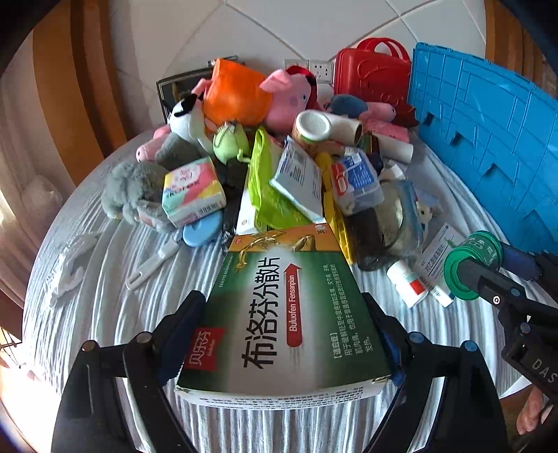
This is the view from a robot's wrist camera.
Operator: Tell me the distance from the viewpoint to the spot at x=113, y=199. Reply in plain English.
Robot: Approximately 25.8 centimetres.
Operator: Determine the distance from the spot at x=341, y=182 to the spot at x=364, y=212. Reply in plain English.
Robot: Somewhere around 4.7 centimetres.
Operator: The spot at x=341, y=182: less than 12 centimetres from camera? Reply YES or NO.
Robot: NO
